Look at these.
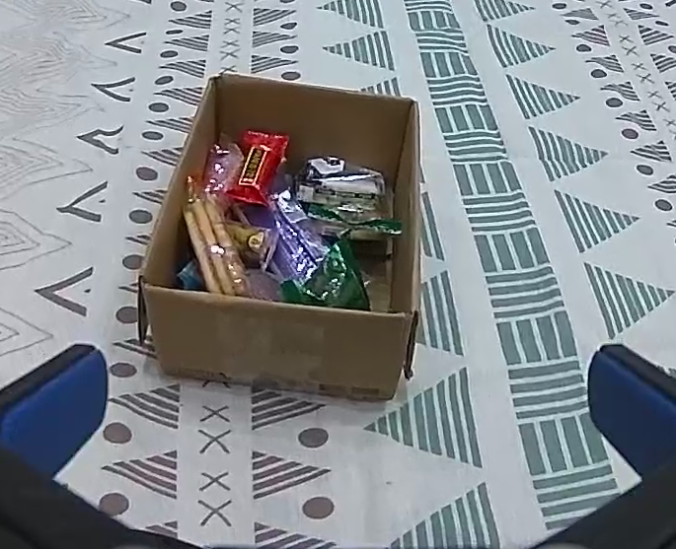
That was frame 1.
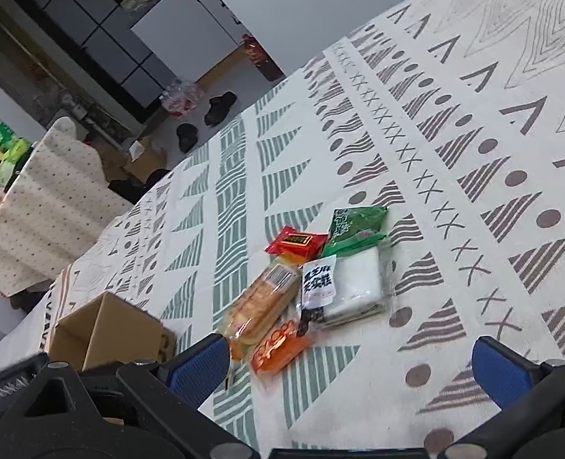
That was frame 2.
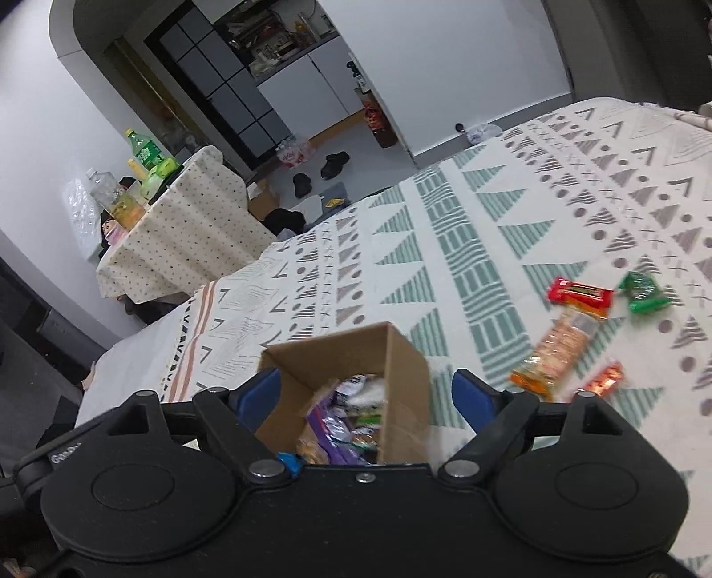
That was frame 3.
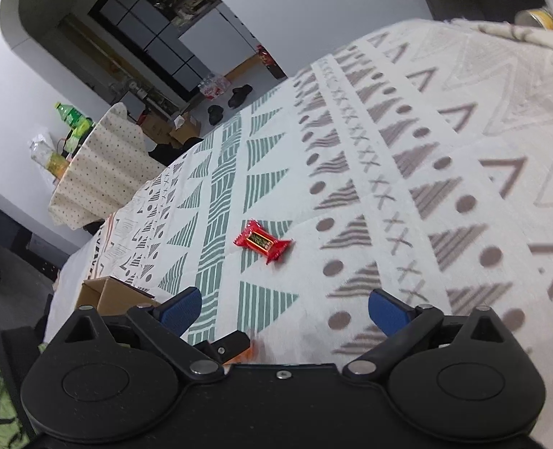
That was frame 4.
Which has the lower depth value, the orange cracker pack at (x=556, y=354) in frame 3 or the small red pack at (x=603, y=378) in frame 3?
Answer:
The small red pack
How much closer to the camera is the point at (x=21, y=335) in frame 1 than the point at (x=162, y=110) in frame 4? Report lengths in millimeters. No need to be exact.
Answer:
2361 millimetres
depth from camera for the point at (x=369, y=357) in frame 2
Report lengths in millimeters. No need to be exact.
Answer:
259 millimetres
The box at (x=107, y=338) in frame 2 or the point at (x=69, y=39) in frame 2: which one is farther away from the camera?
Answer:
The point at (x=69, y=39) in frame 2
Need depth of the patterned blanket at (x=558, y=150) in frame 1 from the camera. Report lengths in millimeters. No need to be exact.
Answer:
651 millimetres
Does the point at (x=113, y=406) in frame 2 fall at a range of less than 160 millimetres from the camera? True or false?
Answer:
True
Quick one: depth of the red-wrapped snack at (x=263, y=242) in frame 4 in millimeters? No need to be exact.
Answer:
278 millimetres
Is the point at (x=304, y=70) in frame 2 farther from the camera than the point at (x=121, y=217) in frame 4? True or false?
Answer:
False
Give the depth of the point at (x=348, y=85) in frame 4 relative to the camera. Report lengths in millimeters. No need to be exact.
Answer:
339 millimetres
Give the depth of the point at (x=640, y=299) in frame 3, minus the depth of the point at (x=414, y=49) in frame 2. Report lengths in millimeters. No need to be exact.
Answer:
-221 millimetres
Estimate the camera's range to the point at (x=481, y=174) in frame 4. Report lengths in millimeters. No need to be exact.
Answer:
166 millimetres
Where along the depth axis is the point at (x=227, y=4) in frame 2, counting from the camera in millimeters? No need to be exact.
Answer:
1349 millimetres
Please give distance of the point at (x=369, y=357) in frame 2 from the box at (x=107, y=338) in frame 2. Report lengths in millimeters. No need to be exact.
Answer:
249 millimetres
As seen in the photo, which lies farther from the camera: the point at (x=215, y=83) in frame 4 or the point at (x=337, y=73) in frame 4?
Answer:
The point at (x=215, y=83) in frame 4
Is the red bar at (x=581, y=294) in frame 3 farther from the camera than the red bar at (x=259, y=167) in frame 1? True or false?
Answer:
False
